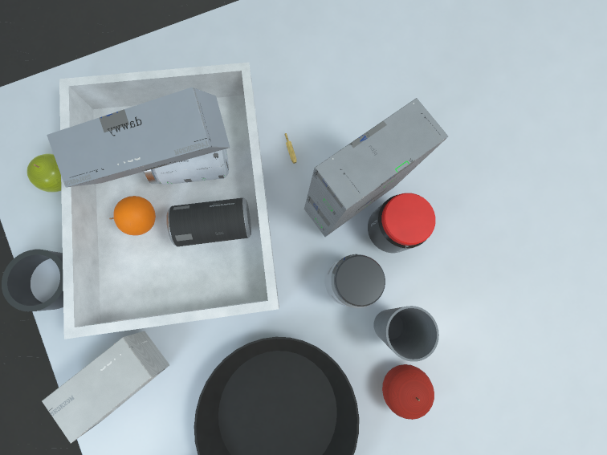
What's the distance from my viewpoint to point (332, 438)?
0.544m

Between the can seen at (209, 221) and the box seen at (140, 138), what's closest to the camera?
the box

Please estimate how far the jar seen at (401, 223) lies from the box seen at (140, 138).
0.380m

How far is the jar seen at (401, 223) from where the picture was taken?
0.517m

Taking point (60, 420) as the closer one, how much farther is point (75, 115)?
0.096m

